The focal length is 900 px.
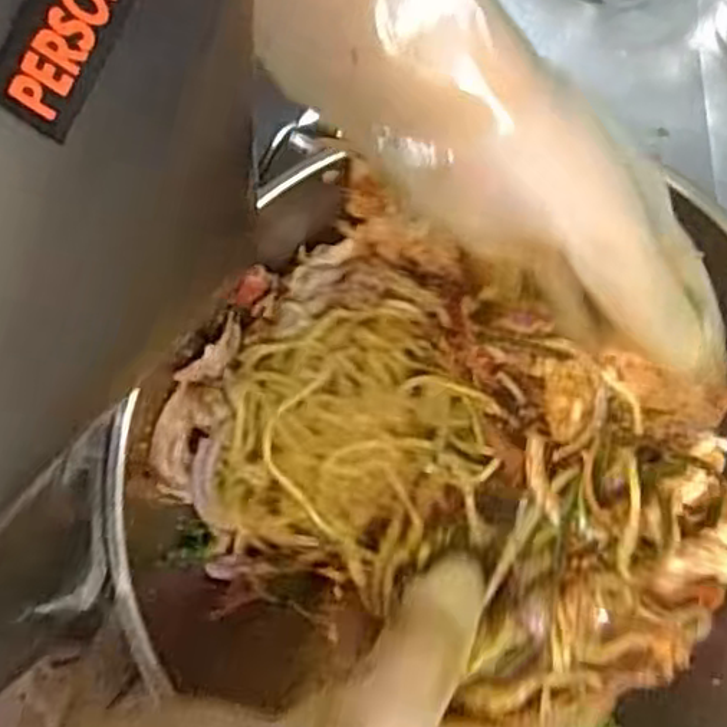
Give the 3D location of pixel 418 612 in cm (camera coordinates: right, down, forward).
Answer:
(2.4, 9.7, 38.1)

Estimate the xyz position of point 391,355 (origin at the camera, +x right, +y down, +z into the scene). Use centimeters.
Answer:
(1.5, -0.5, 44.4)

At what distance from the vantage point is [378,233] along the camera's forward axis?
460 mm

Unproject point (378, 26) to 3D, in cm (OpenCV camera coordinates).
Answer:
(0.5, -12.5, 32.4)

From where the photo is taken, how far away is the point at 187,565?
0.491 meters

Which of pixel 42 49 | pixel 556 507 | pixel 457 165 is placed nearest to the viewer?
pixel 42 49

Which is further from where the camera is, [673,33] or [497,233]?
[673,33]

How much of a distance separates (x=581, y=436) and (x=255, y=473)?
155 millimetres

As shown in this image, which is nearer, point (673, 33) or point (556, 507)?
point (556, 507)

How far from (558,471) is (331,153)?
0.599 ft

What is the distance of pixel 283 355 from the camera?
45.7 cm

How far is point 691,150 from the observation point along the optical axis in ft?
1.633

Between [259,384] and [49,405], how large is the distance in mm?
175

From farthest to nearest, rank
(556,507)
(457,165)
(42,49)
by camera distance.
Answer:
(556,507) > (457,165) > (42,49)

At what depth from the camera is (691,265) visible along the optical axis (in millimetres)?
391

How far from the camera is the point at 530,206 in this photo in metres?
0.345

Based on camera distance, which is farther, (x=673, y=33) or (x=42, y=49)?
(x=673, y=33)

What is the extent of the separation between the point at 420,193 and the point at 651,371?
0.131 meters

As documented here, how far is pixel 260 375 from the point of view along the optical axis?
0.454m

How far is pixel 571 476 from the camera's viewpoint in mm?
403

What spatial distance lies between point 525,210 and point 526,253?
0.091 ft

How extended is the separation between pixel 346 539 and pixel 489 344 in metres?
0.105

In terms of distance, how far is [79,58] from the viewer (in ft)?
0.792
